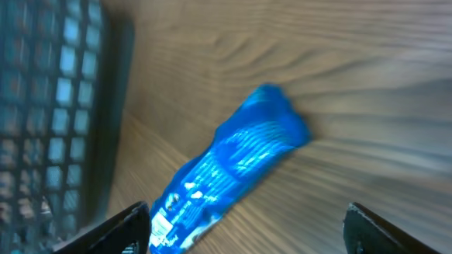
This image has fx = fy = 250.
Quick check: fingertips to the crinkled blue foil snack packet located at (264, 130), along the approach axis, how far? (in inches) 2.3in.
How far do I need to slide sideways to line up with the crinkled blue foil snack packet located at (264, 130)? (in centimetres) Right 1.1cm.
